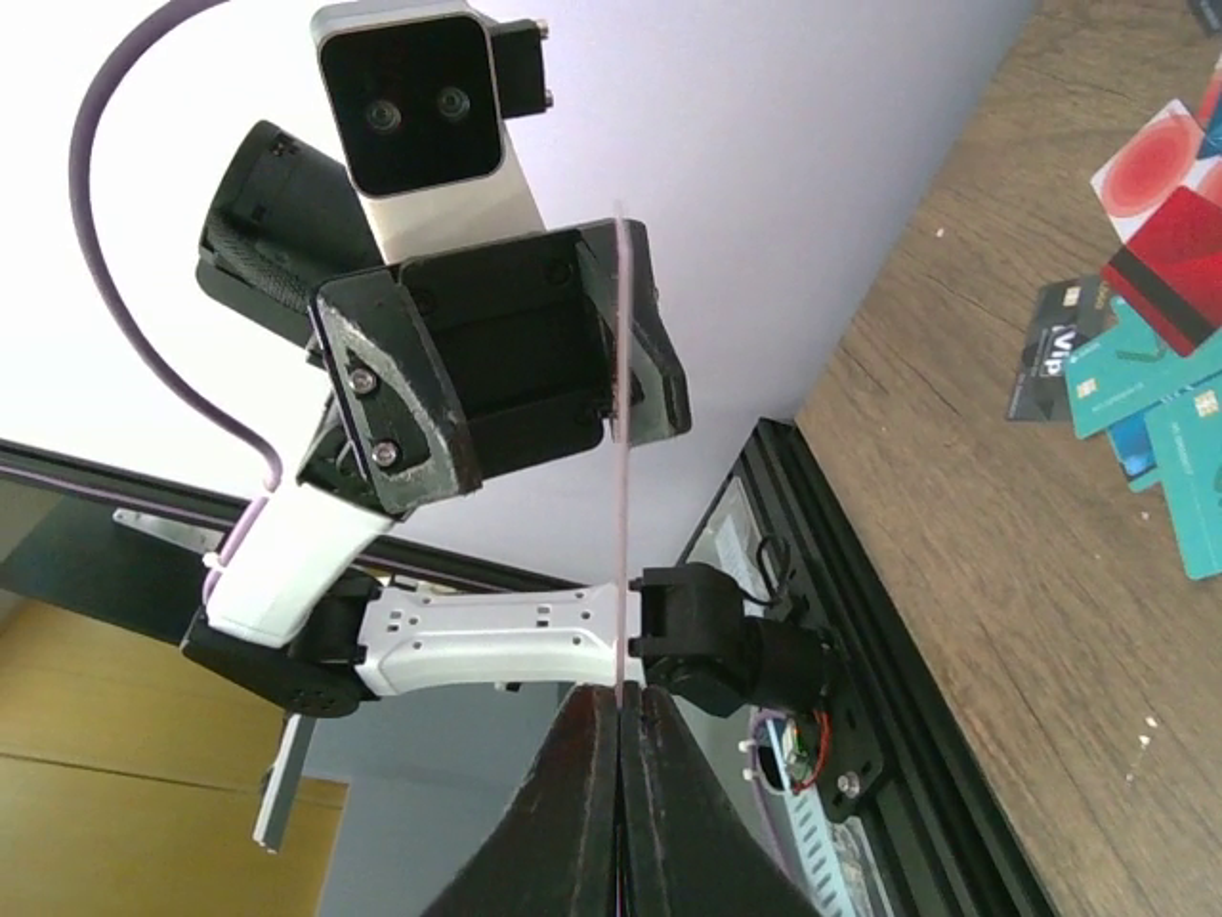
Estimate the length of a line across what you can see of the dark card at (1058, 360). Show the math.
Real size: about 8.3 cm
Endpoints: (1042, 420), (1080, 280)
Size in the image = sqrt((1080 - 1042)^2 + (420 - 280)^2) = 145 px
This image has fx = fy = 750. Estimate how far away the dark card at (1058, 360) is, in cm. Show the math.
Distance from the camera = focal length * real size / size in the image = 750 * 8.3 / 145 = 42.9 cm
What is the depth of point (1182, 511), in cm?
32.6
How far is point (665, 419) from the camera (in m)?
0.163
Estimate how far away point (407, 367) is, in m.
0.164
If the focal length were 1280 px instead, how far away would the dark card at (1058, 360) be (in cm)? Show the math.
Distance from the camera = focal length * real size / size in the image = 1280 * 8.3 / 145 = 73.3 cm
